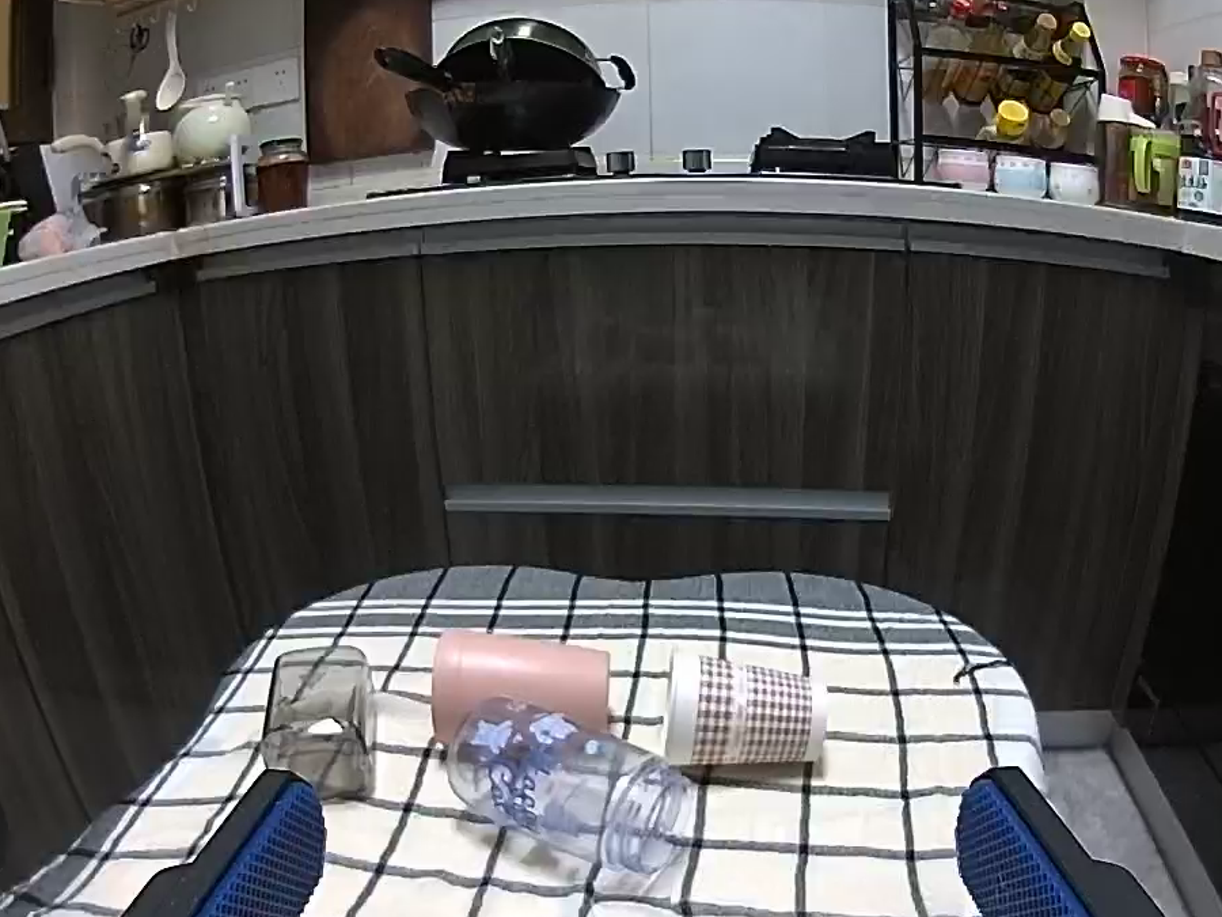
Taking the pink cup at (473,664) as the fixed target, in which direction, right or left, must the brown-checked paper cup at (729,713) travel within the frame?
left
Is the brown-checked paper cup at (729,713) wider than what fits between fingers that open to 0.04 meters?
yes
